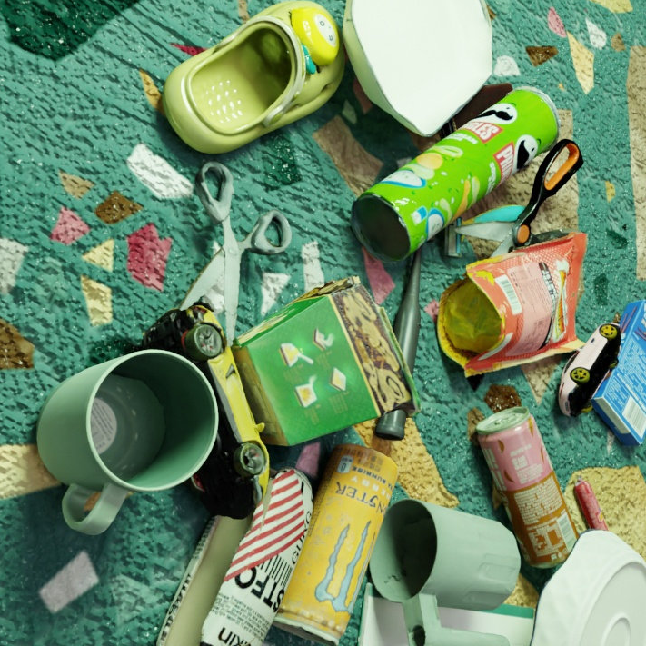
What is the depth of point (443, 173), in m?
0.749
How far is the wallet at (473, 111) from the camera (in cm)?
87.9
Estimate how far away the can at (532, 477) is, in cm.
80.2
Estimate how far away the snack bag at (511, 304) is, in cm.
84.1
